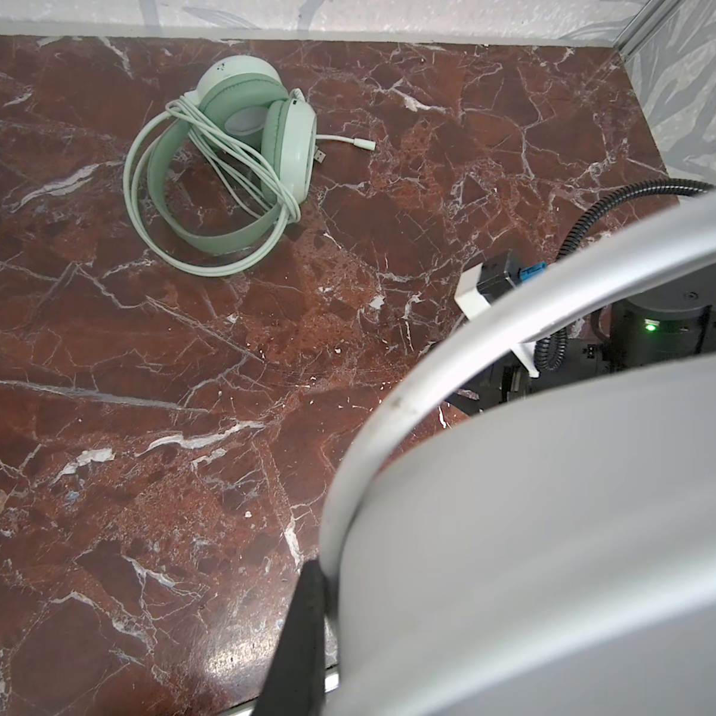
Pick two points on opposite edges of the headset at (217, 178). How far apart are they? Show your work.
Real size ≈ 22.7 cm
Edge pixels: (148, 246), (303, 94)
Size in the image = √((303 - 148)² + (246 - 94)²) = 217 px
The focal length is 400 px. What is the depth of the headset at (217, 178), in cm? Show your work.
Depth = focal length · real size / size in the image = 400 · 22.7 / 217 = 41.8 cm
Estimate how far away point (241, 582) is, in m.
0.391
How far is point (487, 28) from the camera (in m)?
0.651
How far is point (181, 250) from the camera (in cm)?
45.3
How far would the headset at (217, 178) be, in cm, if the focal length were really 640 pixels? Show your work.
Depth = focal length · real size / size in the image = 640 · 22.7 / 217 = 66.9 cm
